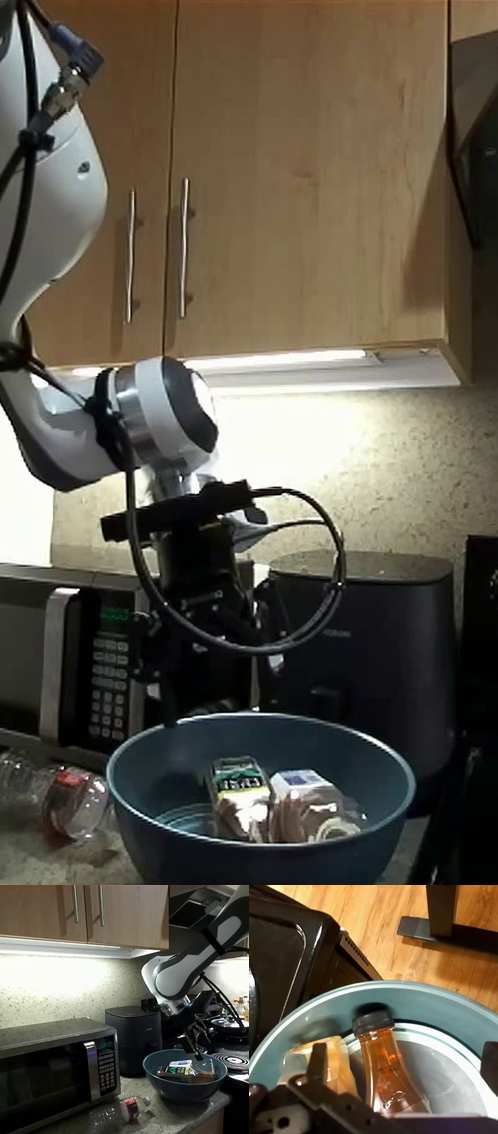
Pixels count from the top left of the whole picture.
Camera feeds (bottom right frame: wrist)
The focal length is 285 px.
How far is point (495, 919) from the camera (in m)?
1.116
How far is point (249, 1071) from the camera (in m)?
0.272
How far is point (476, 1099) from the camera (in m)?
0.287
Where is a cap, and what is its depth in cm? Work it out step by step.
Position in the image: (372, 1023)
Endpoints: (352, 1028), (391, 1017)
Size in the image = sqrt((391 - 352)^2 + (1028 - 1017)^2) = 41 px
True size: about 3.9 cm
Depth = focal length * true size / size in the image = 285 * 3.9 / 41 = 27.1 cm
